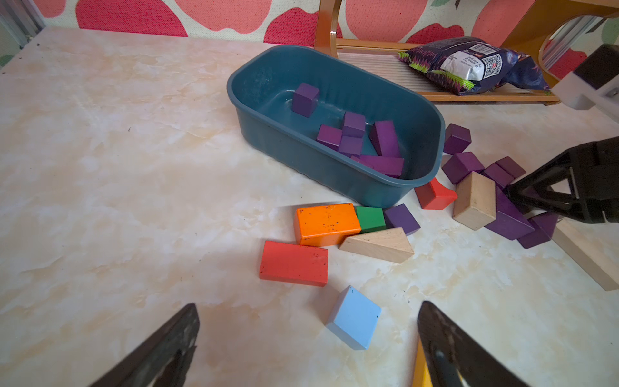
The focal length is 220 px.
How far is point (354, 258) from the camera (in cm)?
21.8
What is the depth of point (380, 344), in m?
0.18
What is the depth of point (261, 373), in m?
0.16
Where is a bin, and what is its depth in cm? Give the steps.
Pixel: (301, 154)
Edge pixels: (236, 70), (436, 173)
Apparent size = √((436 − 236)² + (173 − 70)²) = 225 px
True size ≈ 24.1 cm
Distance = focal length × true size / apparent size = 220 × 24.1 / 225 = 23.6 cm
